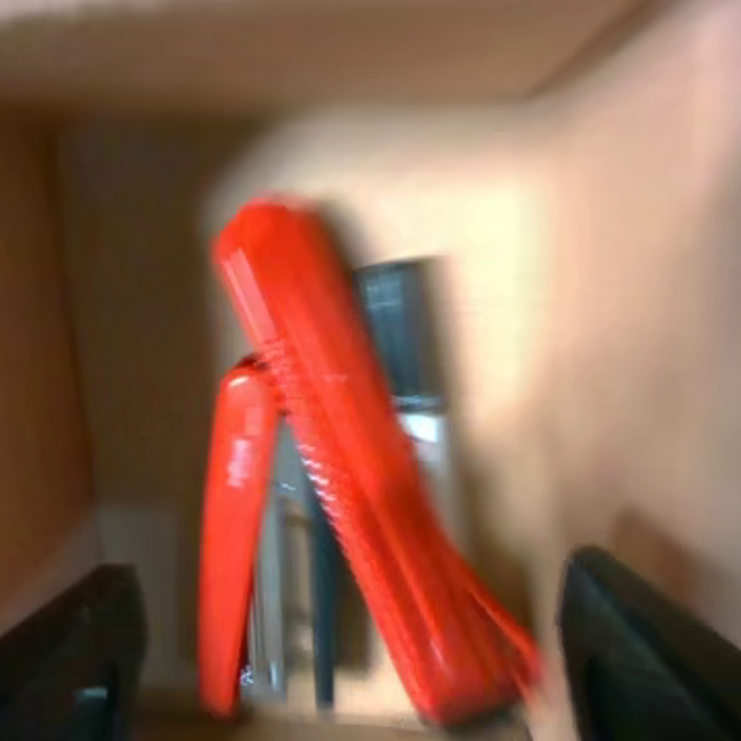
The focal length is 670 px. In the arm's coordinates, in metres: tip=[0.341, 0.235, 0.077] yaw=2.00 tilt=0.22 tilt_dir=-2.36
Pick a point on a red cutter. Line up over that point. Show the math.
Red cutter: at (464, 655)
Where the gripper would land: (368, 448)
Gap right in the image ≈ 0.025 m
Gap up in the image ≈ -0.054 m
Image right, in the arm's axes = (cos(yaw), sin(yaw)) = (cos(2.00), sin(2.00)) = (-0.416, 0.909)
Image up, in the arm's axes = (-sin(yaw), cos(yaw)) = (-0.909, -0.416)
Move = gap right * image right + gap up * image up = 0.025 * (-0.416, 0.909) + (-0.054) * (-0.909, -0.416) = (0.039, 0.045) m
Target = tip + move = (0.341, 0.235) + (0.039, 0.045) = (0.380, 0.280) m
Distance to move = sqrt(0.039^2 + 0.045^2) = 0.060 m
Lined up to begin with (within 0.02 m)? 0.060 >= 0.02, so no
